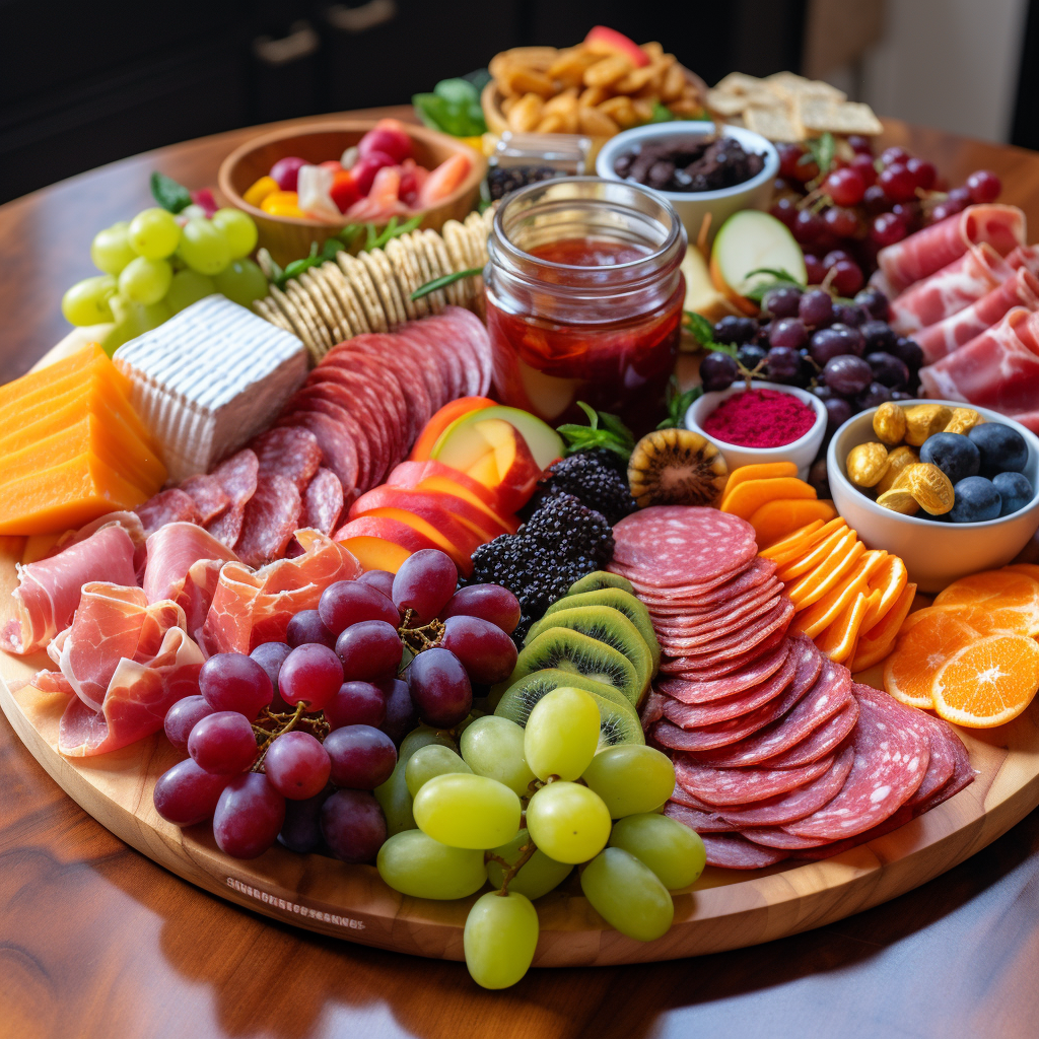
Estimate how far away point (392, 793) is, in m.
0.464
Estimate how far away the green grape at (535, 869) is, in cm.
45.0
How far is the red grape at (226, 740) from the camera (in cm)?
44.9
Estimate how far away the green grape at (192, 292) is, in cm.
66.2
